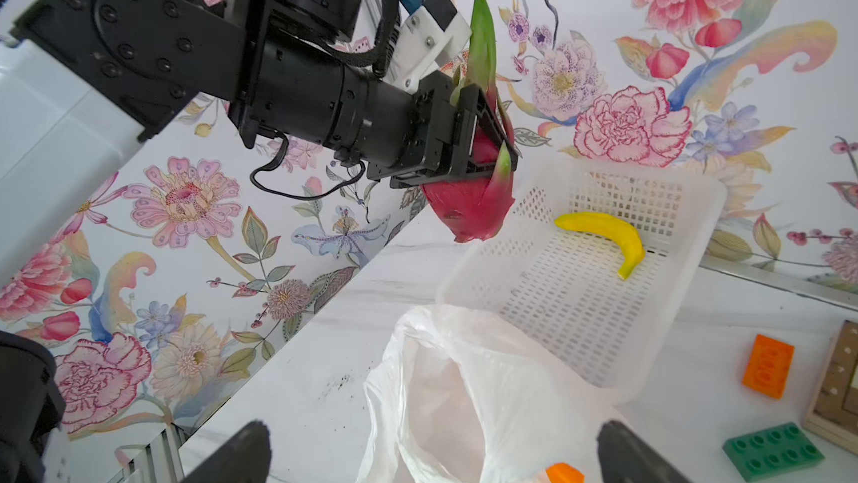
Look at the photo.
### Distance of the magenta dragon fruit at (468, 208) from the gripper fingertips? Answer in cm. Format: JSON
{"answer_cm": 22.3}

